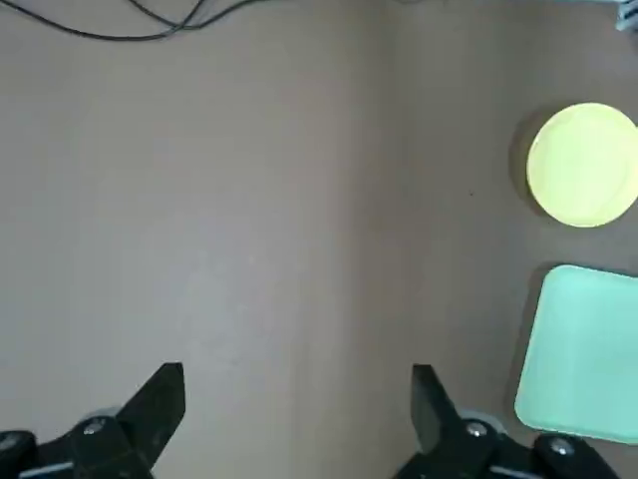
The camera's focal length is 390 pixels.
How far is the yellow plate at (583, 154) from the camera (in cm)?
58.7
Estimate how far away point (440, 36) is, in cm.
57.9
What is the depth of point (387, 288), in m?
0.600
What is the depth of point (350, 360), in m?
0.606
